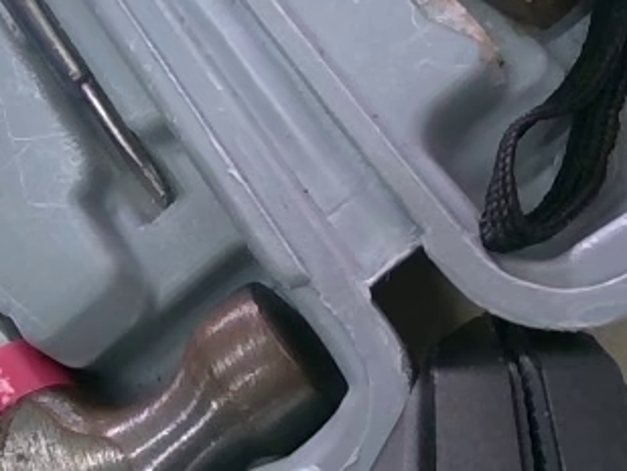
Question: Can you estimate how far the spot at [220, 185] is from the spot at [394, 352], in m?
Answer: 0.030 m

Question: Depth of the spot at [490, 53] from the viewer, in m?
Answer: 0.092 m

Question: Tell me if the spot at [220, 185] is beyond 0.2 m from the camera. (yes/no)
Answer: no

Question: Distance of the spot at [607, 92] from the lens, in m?
Answer: 0.093 m

Question: What's the distance from my viewpoint to the spot at [335, 409], in m?
Answer: 0.091 m

